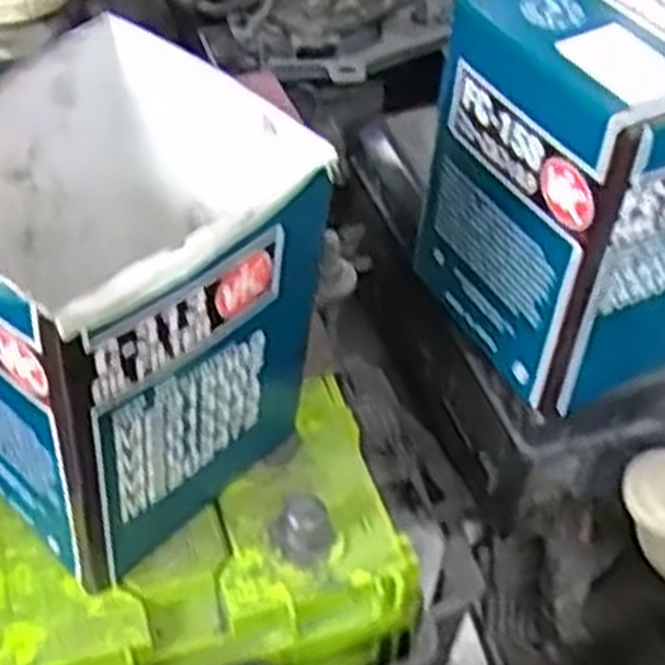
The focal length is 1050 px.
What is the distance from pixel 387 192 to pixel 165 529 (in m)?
0.26

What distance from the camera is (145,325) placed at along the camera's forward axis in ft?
1.01

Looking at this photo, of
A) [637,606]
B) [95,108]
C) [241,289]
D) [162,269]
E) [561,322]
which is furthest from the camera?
[637,606]

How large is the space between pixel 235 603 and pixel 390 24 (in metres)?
0.37

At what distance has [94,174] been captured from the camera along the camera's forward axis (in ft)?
1.33

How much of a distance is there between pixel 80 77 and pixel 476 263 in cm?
19.4

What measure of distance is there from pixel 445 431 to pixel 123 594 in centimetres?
22.4

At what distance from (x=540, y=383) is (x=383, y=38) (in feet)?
0.89

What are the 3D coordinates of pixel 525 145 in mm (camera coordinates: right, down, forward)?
(73, -71, 405)

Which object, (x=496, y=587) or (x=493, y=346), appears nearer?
(x=493, y=346)

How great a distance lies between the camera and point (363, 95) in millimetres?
654

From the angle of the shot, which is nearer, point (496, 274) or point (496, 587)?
point (496, 274)

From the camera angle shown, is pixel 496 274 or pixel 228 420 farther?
pixel 496 274

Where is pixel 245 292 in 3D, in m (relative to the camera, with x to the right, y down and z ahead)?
(-0.028, -0.013, 0.337)

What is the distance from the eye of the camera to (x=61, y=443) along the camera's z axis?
0.33m

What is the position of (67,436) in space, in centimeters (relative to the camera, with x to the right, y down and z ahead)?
(-8.3, 3.3, 33.0)

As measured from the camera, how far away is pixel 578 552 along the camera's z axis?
0.55 metres

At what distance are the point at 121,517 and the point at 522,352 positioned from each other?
18.6 centimetres

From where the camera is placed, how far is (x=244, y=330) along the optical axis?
355mm

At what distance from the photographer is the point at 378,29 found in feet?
2.06

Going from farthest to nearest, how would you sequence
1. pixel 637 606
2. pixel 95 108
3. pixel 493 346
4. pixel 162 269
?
pixel 637 606 > pixel 493 346 > pixel 95 108 > pixel 162 269

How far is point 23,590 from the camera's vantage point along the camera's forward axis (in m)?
0.40

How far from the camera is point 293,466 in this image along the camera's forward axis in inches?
17.59
